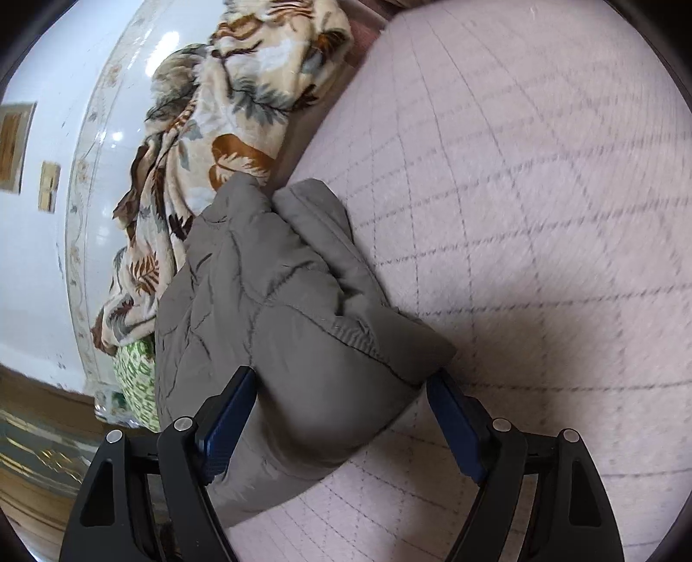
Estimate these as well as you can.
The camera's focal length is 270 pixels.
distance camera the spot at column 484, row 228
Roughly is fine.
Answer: 114 mm
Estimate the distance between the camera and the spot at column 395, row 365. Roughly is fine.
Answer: 103 mm
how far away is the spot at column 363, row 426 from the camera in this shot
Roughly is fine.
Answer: 108 mm
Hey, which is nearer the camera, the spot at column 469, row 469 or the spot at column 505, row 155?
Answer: The spot at column 469, row 469
